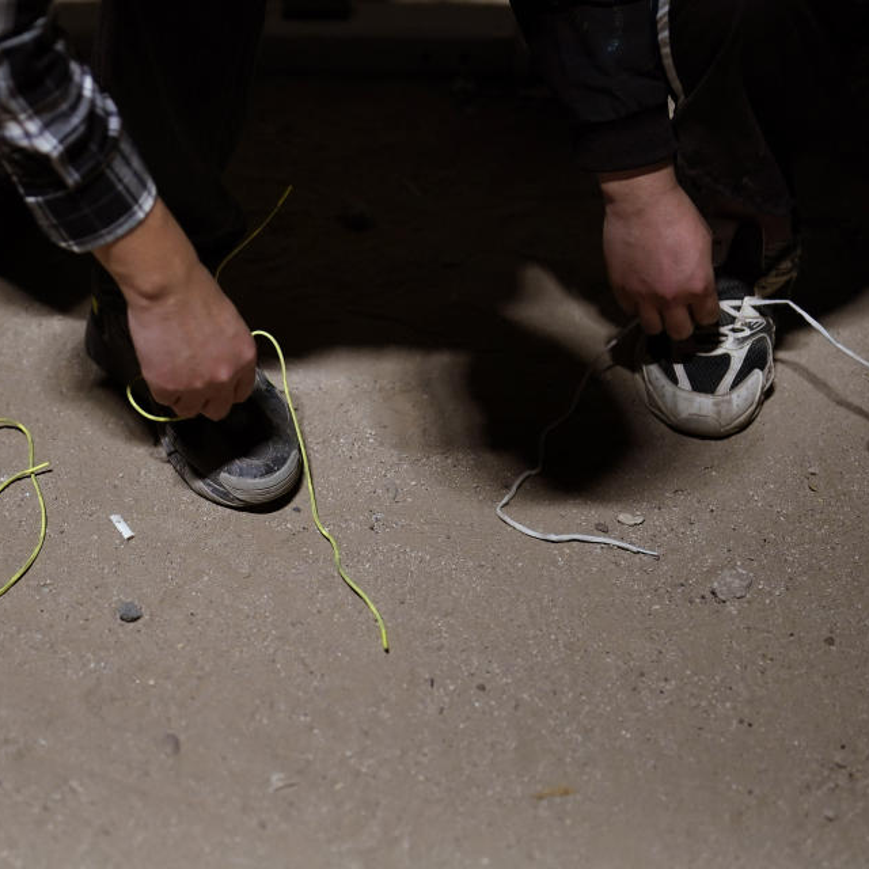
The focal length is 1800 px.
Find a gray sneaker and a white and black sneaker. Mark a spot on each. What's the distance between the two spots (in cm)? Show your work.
Gray sneaker: pixel (204, 443), depth ~ 149.5 cm
White and black sneaker: pixel (713, 368), depth ~ 154.5 cm
Difference across the image ~ 43.6 cm
Depth difference = 154.5 - 149.5 = 5.0 cm
Straight-line distance = sqrt(difference across the image**2 + depth difference**2) = sqrt(43.6**2 + 5.0**2) = 43.9 cm
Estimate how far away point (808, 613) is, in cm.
142.5
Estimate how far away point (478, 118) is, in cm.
192.7
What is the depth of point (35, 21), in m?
1.18
